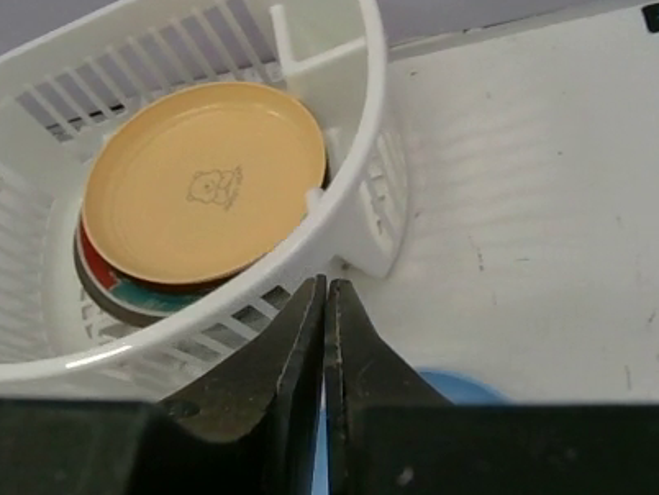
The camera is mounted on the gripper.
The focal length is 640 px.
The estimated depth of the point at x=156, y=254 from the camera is 49 cm.
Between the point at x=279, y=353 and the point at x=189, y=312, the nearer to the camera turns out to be the point at x=279, y=353.
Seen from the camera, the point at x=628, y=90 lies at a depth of 51 cm.
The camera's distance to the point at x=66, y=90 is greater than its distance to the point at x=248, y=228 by 11 cm.
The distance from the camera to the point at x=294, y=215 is 48 cm.
